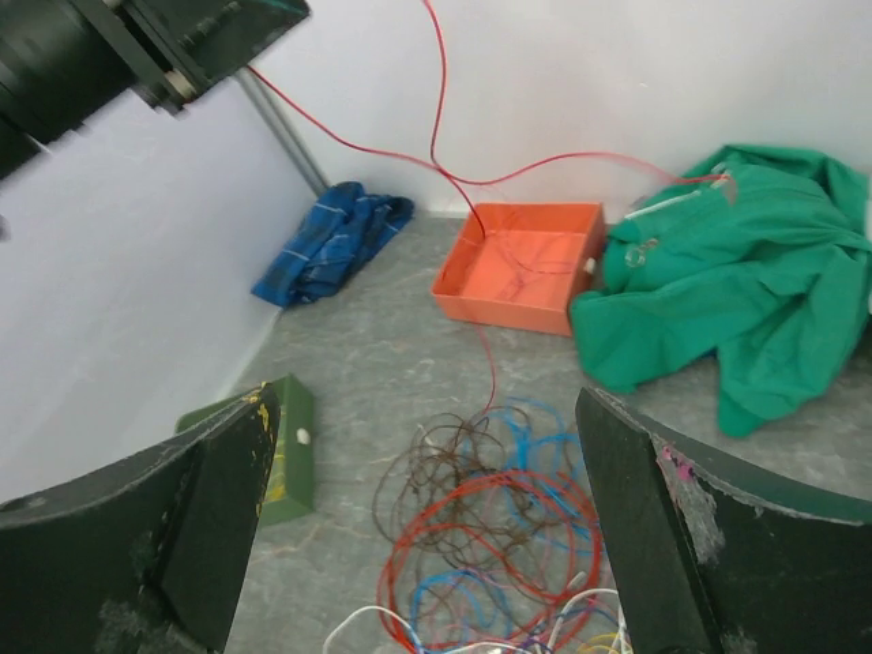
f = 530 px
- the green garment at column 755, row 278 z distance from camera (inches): 20
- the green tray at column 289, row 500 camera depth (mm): 634
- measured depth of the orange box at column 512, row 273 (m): 0.78
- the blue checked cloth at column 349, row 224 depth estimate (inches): 36
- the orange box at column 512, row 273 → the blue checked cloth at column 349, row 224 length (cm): 31
